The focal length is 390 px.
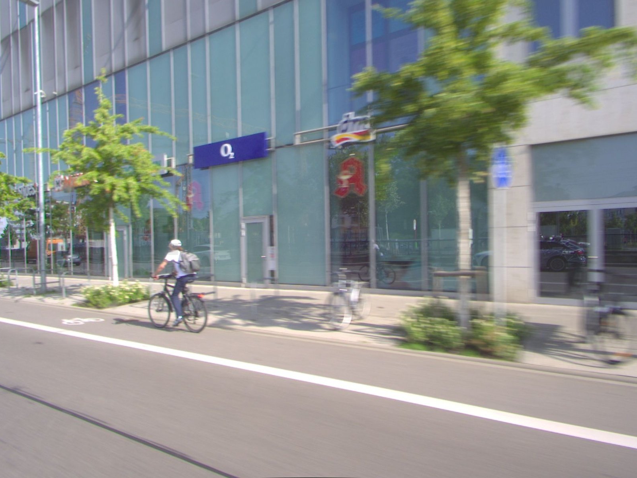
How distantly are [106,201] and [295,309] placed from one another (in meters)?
6.87

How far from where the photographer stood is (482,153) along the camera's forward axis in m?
7.10

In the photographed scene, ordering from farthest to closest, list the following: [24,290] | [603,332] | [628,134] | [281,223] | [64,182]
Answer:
[64,182] → [24,290] → [281,223] → [628,134] → [603,332]

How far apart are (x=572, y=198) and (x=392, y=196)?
2303cm

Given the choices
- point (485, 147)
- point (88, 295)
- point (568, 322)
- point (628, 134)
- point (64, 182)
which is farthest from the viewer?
point (64, 182)

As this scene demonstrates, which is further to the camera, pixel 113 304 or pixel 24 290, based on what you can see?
pixel 24 290

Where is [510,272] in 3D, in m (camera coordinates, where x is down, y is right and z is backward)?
(0.76, 4.54, -9.37)

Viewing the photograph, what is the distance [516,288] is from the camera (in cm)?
930

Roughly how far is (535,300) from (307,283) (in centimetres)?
633

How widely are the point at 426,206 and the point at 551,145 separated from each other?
10.2 ft

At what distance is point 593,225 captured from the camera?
28.3 ft

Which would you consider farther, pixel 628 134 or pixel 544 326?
pixel 628 134

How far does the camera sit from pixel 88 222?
12.5 m

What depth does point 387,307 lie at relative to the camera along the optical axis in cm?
938

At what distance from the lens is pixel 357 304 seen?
8.53m

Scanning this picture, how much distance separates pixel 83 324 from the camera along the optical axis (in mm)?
8348

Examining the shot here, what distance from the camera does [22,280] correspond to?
62.3ft

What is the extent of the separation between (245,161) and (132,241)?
716 centimetres

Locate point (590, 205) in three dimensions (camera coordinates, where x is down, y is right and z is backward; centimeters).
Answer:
(-70, 591, -867)

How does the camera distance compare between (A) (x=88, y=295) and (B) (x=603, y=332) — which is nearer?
(B) (x=603, y=332)

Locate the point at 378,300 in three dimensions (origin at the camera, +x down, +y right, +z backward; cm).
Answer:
(157, 156, -1033)

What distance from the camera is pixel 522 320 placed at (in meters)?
7.81

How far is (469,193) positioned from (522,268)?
367 centimetres
